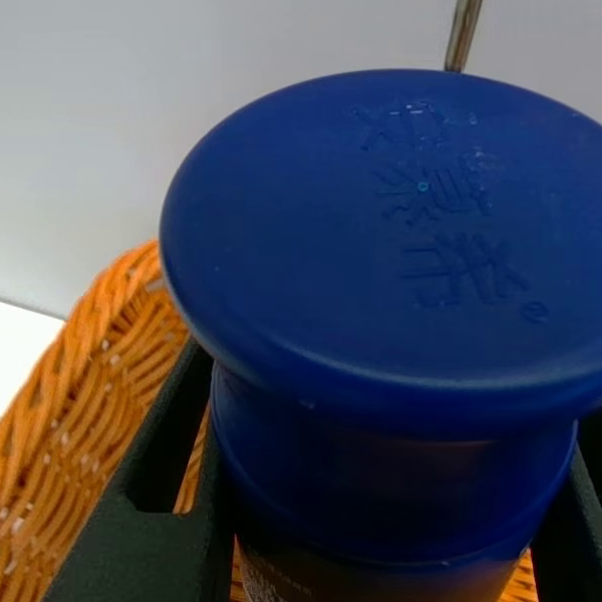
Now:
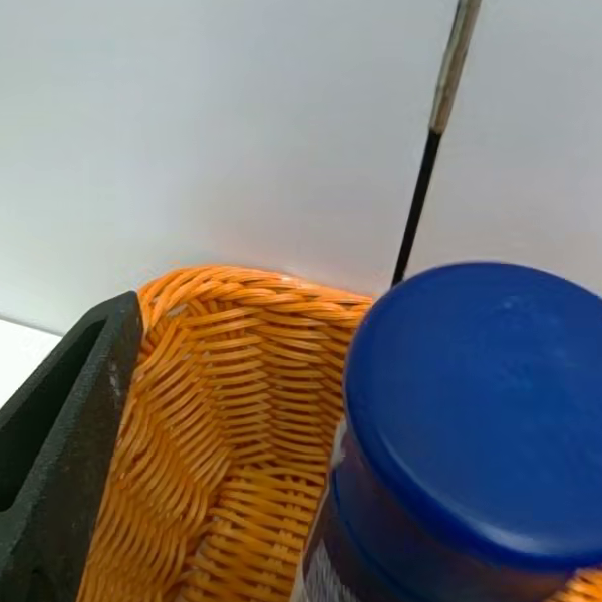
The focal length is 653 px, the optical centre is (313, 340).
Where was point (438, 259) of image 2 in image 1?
hidden
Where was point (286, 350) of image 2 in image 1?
hidden
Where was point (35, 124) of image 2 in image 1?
out of view
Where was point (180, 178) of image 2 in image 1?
[157, 136]
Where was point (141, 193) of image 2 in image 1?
[117, 154]
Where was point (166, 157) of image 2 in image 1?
[141, 112]
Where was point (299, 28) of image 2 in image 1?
out of view
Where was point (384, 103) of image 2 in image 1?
[386, 43]
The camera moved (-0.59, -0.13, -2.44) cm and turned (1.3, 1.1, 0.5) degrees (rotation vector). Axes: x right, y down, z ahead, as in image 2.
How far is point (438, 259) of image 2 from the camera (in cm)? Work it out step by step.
In image 1: hidden, so can't triangulate
Depth by eye ≈ 21.6 cm
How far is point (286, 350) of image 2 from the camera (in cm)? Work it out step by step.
In image 1: hidden, so can't triangulate
Depth by eye ≈ 24.2 cm
